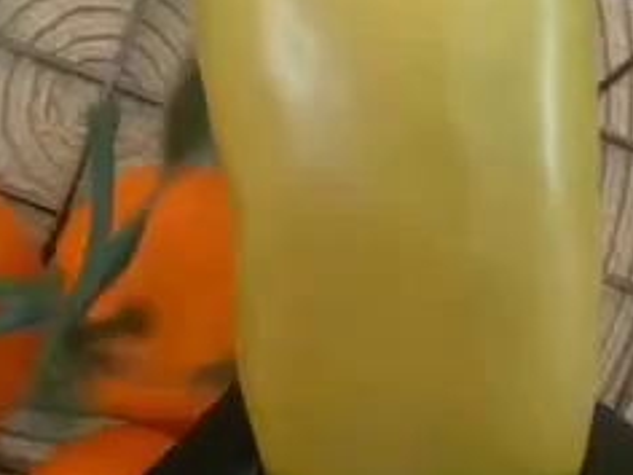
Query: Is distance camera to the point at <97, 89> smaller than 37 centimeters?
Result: yes
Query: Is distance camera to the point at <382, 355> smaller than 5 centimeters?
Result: no
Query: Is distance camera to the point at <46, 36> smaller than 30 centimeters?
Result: yes
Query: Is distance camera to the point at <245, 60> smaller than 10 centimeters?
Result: yes
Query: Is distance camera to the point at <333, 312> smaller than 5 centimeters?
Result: no
